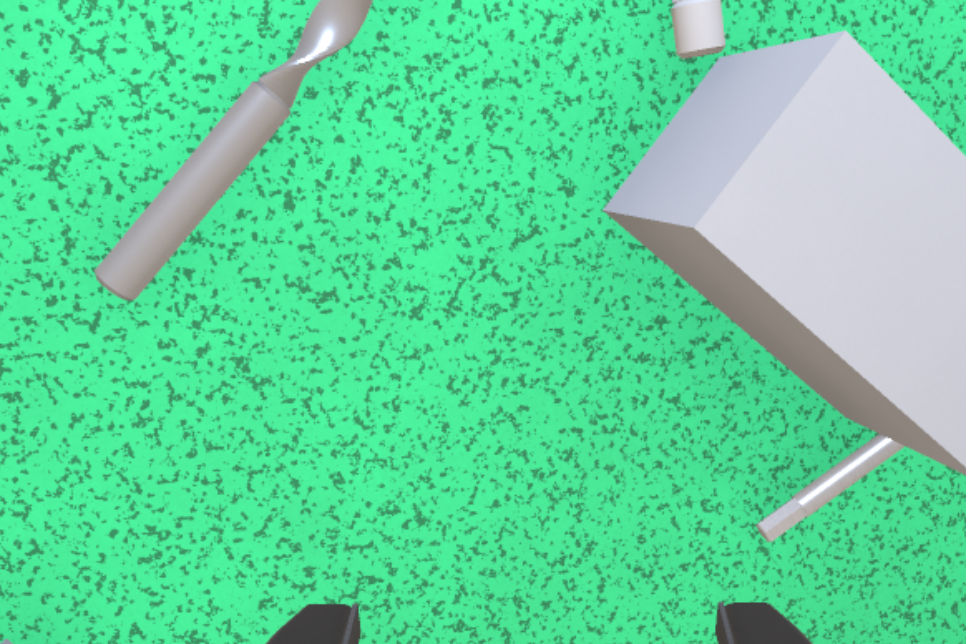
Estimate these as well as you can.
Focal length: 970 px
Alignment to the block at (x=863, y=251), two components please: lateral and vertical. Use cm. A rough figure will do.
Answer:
5 to the right, then 4 up
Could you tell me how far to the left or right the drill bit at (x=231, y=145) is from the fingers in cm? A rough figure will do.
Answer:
5 to the left
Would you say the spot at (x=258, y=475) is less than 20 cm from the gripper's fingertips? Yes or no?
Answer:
yes
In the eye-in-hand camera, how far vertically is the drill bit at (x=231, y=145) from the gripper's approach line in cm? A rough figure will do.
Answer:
5 up
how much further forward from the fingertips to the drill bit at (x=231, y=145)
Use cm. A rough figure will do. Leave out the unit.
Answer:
6
